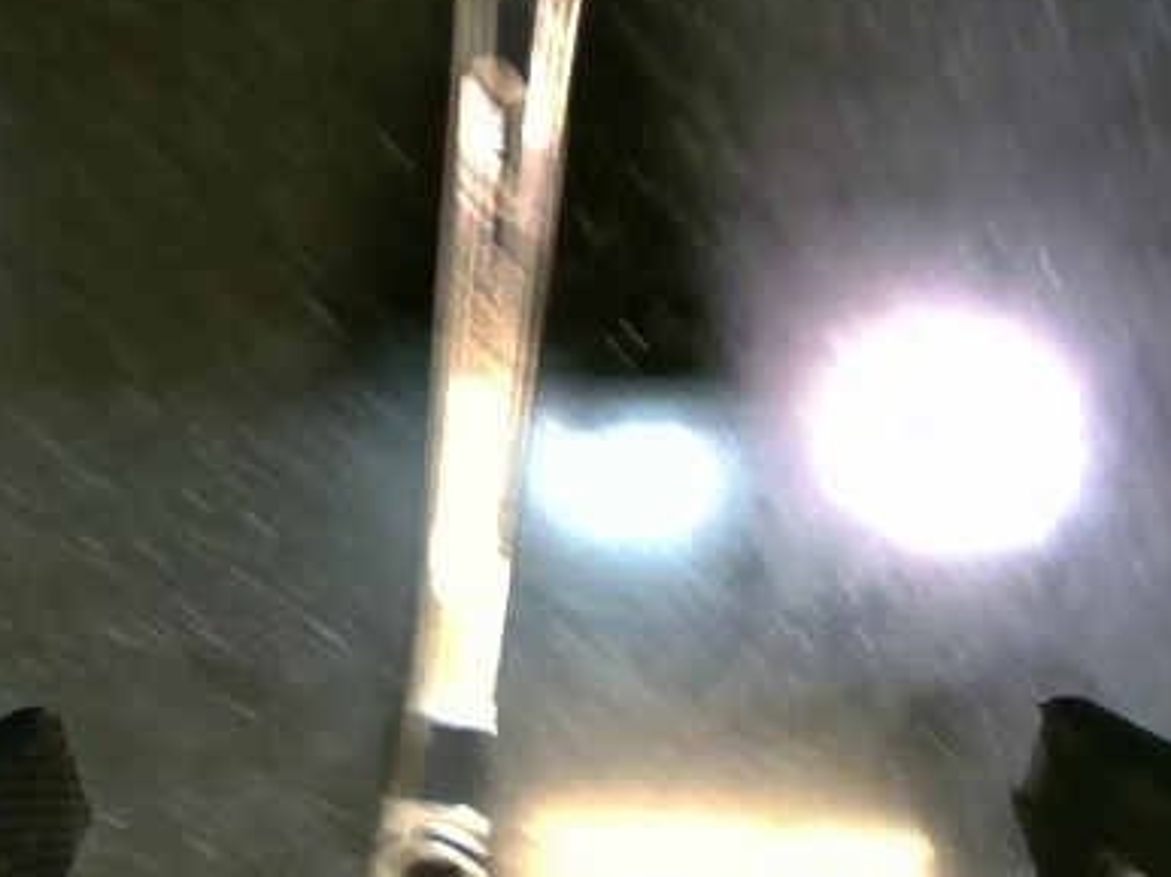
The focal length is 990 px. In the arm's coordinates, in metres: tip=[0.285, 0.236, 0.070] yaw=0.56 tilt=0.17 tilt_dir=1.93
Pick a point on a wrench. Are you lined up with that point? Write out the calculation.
Wrench: at (480, 405)
Going straight down, the gripper lands at: (539, 516)
Error right in the image ~ -0.009 m
Error up in the image ~ 0.019 m
Image right, in the arm's axes = (cos(yaw), sin(yaw)) = (cos(0.56), sin(0.56)) = (0.847, 0.531)
Image up, in the arm's axes = (-sin(yaw), cos(yaw)) = (-0.531, 0.847)
Move = error right * image right + error up * image up = -0.009 * (0.847, 0.531) + 0.019 * (-0.531, 0.847) = (-0.018, 0.011) m
Goal = tip + move = (0.285, 0.236) + (-0.018, 0.011) = (0.267, 0.247) m
Length of the move = sqrt((-0.018)**2 + 0.011**2) = 0.021 m
Lined up (within 0.02 m)? 0.021 >= 0.02, so no
